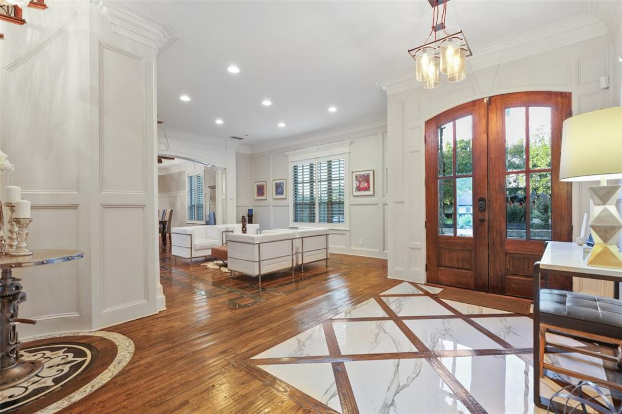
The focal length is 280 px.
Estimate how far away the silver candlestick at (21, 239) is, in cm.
201.6
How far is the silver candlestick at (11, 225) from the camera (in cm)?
201.0
